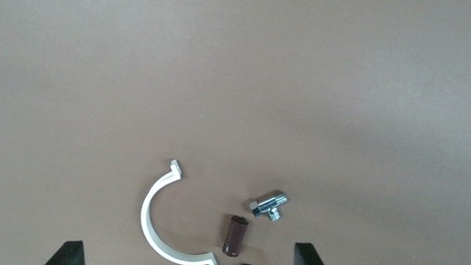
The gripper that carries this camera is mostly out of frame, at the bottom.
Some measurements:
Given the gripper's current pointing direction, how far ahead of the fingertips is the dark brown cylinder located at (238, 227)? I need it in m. 0.396 m.
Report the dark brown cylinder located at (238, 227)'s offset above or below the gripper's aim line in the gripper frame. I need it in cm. Down: 13.2 cm.
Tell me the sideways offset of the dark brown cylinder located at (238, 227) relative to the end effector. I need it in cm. Right: 5.3 cm.
